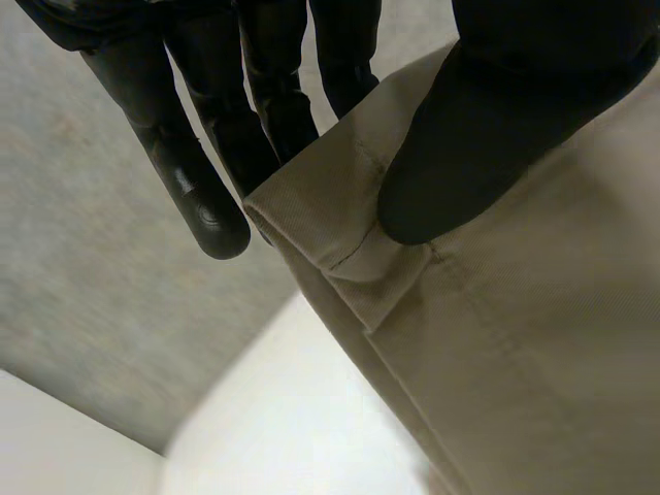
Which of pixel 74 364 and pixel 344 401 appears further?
pixel 74 364

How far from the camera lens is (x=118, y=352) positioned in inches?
24.23

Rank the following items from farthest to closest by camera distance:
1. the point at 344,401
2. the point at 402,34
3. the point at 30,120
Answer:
the point at 402,34, the point at 30,120, the point at 344,401

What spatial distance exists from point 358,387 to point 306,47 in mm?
493

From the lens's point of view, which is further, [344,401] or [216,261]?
[216,261]

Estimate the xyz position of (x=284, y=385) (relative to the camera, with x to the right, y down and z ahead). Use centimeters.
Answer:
(-6.1, 17.5, 52.7)

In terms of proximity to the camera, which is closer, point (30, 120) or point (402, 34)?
point (30, 120)

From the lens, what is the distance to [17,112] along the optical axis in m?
0.523

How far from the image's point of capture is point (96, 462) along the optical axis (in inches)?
21.81

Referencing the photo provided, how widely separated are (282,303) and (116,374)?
0.908 ft

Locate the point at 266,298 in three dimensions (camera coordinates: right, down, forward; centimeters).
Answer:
(-10.6, 7.9, 66.8)

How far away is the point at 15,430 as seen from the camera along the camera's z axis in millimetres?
510

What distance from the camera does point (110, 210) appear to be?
1.891ft

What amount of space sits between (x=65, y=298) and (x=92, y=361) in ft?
0.342

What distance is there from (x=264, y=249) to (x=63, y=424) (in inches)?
14.90

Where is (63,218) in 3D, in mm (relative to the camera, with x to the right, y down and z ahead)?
(-374, -46, 561)

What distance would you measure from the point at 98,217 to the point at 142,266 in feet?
0.303

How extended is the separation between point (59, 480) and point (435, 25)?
84.5 centimetres

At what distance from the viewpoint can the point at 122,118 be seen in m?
0.558

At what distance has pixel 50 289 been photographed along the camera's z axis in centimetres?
57.2

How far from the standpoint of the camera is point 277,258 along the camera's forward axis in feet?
2.168

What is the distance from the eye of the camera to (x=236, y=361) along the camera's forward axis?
2.199 ft

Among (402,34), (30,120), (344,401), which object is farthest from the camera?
(402,34)
